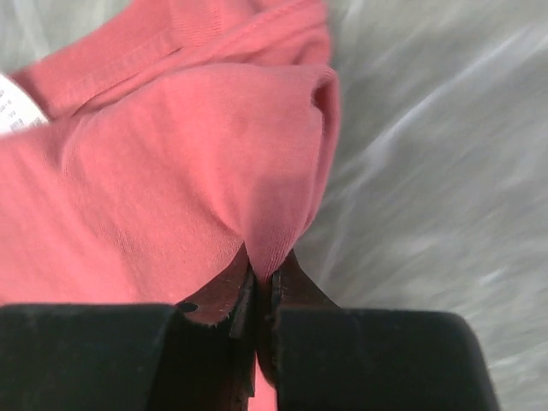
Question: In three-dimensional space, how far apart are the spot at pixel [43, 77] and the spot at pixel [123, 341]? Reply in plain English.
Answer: The actual distance between the spot at pixel [43, 77] and the spot at pixel [123, 341] is close to 17.2 cm.

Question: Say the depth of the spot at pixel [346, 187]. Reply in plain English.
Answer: Seen from the camera, the spot at pixel [346, 187] lies at a depth of 17.6 cm.

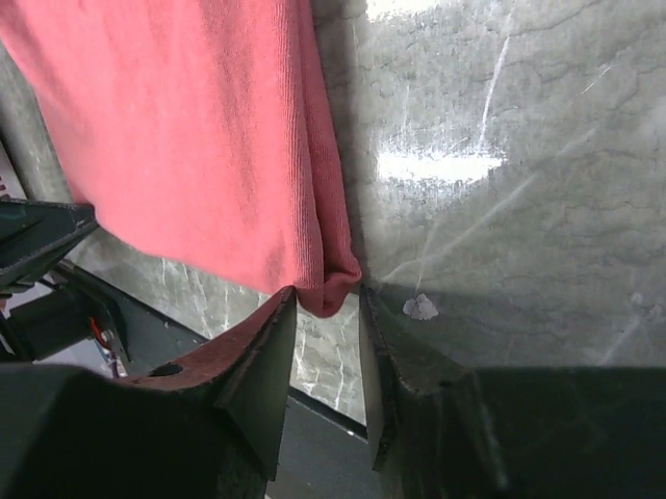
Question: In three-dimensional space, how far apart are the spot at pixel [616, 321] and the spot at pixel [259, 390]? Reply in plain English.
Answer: The actual distance between the spot at pixel [616, 321] and the spot at pixel [259, 390] is close to 8.4 cm.

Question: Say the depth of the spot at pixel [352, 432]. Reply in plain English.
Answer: Seen from the camera, the spot at pixel [352, 432] lies at a depth of 19.3 cm.

